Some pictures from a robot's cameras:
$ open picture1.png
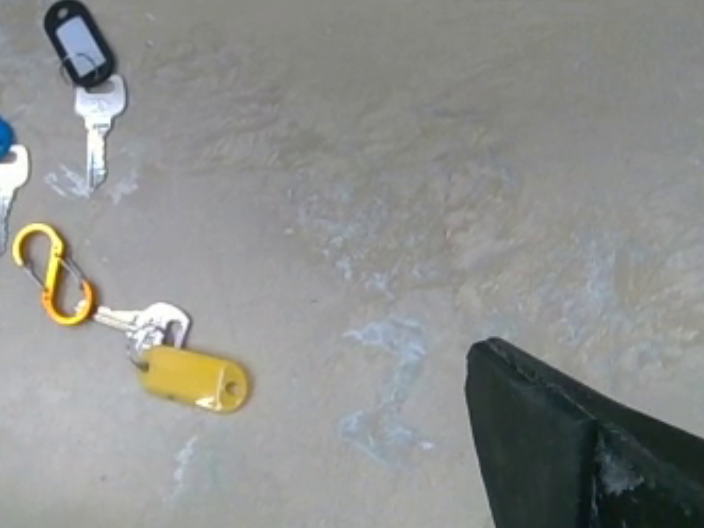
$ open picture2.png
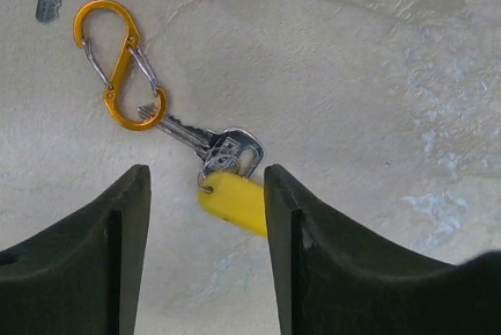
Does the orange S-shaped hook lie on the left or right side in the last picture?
Left.
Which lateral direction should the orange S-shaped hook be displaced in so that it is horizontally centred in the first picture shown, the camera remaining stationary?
Right.
